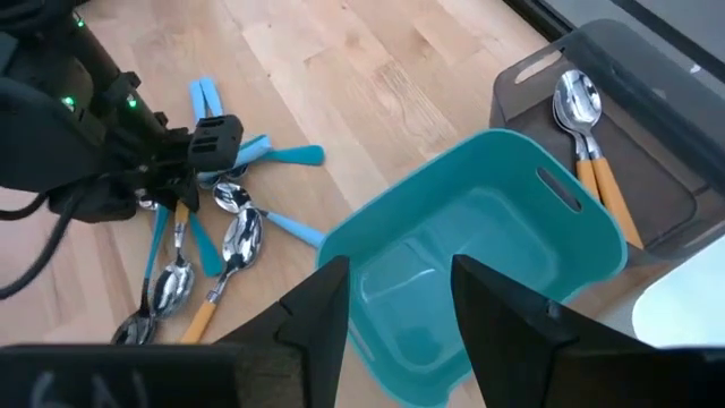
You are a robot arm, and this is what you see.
3D dist point (107,359) to point (267,237) = 348 millimeters
point (139,59) observed depth = 493 millimeters
sensor-to-point (107,359) distance = 35 millimeters
d(point (427,371), point (487,136)) = 201 millimeters
